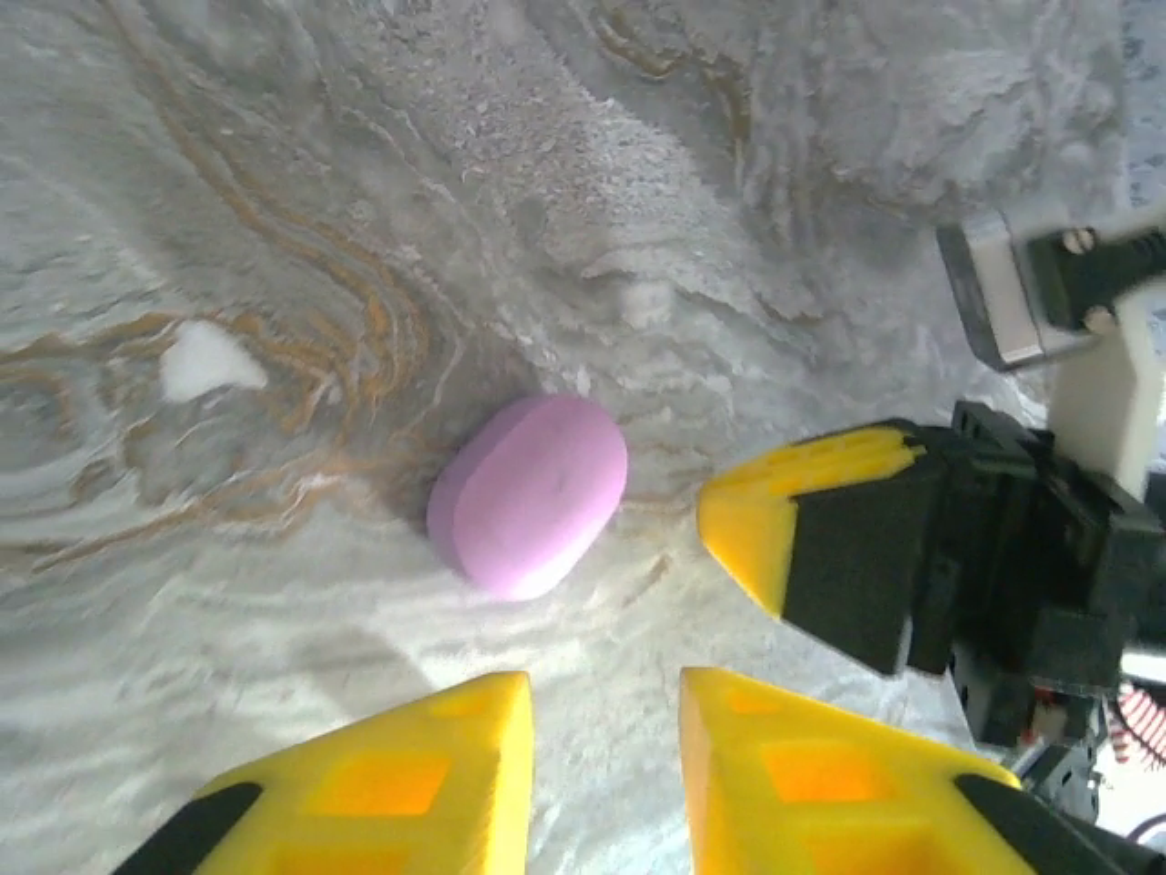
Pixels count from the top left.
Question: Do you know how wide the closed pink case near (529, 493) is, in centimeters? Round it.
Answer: The closed pink case near (529, 493) is roughly 6 cm across.

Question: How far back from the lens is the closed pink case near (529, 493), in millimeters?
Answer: From the lens, the closed pink case near (529, 493) is about 183 mm away.

